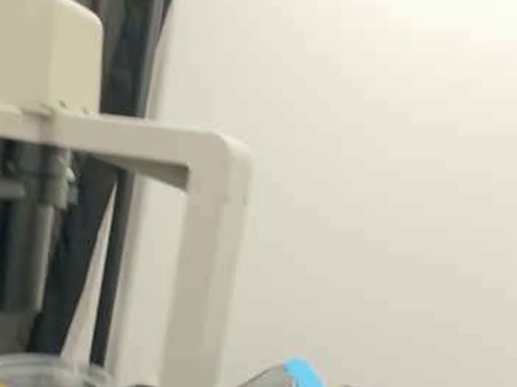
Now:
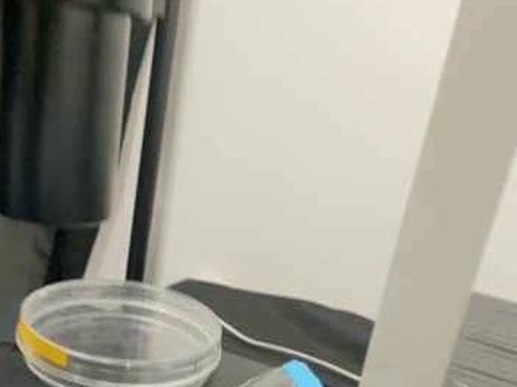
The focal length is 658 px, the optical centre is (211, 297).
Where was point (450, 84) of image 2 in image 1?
[180, 241]
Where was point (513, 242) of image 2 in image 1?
[391, 351]
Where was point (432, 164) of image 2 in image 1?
[177, 278]
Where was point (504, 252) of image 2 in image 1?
[385, 359]
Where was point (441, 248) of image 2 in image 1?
[185, 319]
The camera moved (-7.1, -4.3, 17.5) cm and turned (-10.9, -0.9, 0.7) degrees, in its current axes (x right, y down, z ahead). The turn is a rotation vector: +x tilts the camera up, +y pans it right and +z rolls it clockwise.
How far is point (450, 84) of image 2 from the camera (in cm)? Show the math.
Same point in image 1: (180, 241)
Lens distortion: small
With the camera's turn undone = (180, 241) rotated by (10.9, 0.9, -0.7) degrees = (188, 112)
Disparity in x = 188 - 450 = -262 px
Pixels from centre = 188 - 211 = -23 px
Depth = (focal length * move right - pixels from centre * move ahead) / disparity = (658 * (-7.1) - (-23) * 17.5) / (-262) = (-4671.8 - (-402.5)) / (-262) = -4269.3 / (-262) = 16.3 cm
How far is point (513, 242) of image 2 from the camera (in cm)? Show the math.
Same point in image 1: (391, 351)
Lens distortion: small
With the camera's turn undone = (391, 351) rotated by (10.9, 0.9, -0.7) degrees = (403, 223)
Disparity in x = 403 - 513 = -110 px
Pixels from centre = 403 - 211 = 192 px
Depth = (focal length * move right - pixels from centre * move ahead) / disparity = (658 * (-7.1) - 192 * 17.5) / (-110) = (-4671.8 - 3360) / (-110) = -8031.8 / (-110) = 73.0 cm
